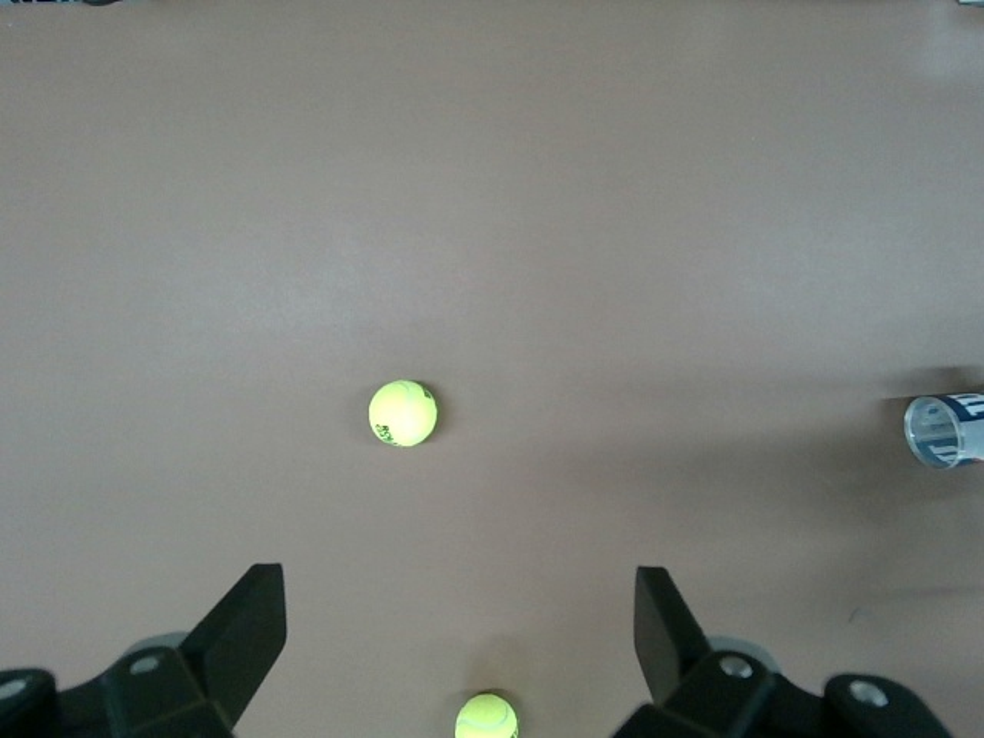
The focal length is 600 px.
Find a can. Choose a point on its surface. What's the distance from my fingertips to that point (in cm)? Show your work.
Where the fingertips would meet: at (459, 600), depth: about 16.4 cm
Can: at (941, 432), depth: about 60.3 cm
Forward = object depth - fingertip depth = 60.3 - 16.4 = 43.9 cm
Right of the fingertips: about 46.5 cm
Down from the fingertips: about -0.4 cm
Distance = sqrt(forward^2 + right^2 + down^2) = sqrt(43.9^2 + 46.5^2 + (-0.4)^2) = 64.0 cm
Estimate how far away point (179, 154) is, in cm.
62.9
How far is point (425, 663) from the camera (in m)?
0.667
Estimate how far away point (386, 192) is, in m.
0.630
